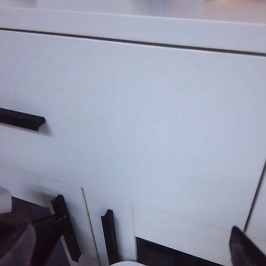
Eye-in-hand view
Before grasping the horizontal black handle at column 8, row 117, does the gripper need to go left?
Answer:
Yes
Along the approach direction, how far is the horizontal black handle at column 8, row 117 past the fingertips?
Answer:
0.173 meters
